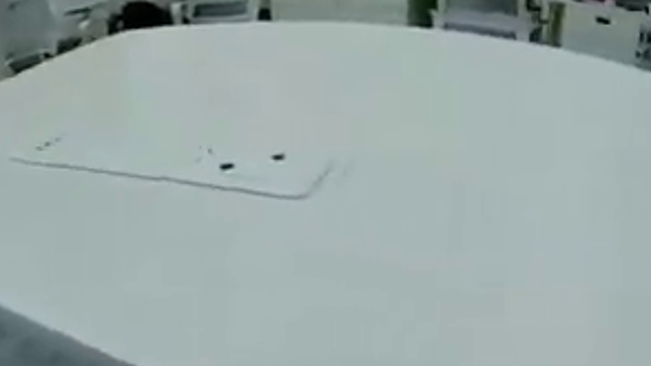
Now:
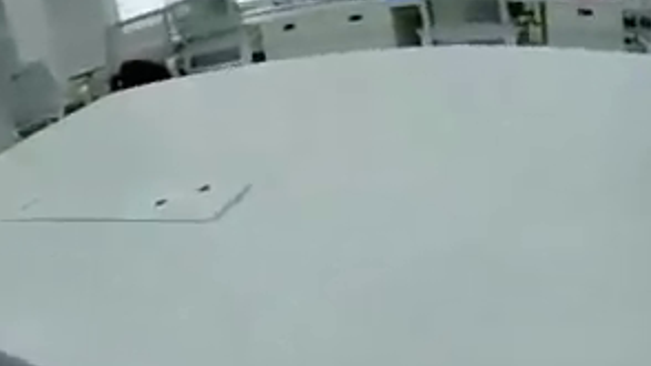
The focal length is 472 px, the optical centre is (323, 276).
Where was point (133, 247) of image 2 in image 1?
[181, 218]
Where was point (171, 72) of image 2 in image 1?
[174, 18]
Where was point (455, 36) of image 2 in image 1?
[468, 23]
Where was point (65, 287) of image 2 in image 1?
[95, 259]
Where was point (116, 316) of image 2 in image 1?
[174, 310]
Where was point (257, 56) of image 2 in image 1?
[264, 13]
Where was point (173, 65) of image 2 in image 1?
[177, 11]
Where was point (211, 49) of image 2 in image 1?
[217, 0]
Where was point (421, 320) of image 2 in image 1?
[551, 359]
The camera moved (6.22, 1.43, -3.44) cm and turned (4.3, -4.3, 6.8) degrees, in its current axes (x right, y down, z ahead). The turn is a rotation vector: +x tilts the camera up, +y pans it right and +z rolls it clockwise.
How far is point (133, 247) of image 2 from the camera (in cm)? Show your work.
In image 1: (181, 218)
Lens distortion: too large to triangulate
Depth ≈ 28.7 cm
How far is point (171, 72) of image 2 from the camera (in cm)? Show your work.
In image 1: (174, 18)
Lens distortion: too large to triangulate
Depth ≈ 232.0 cm
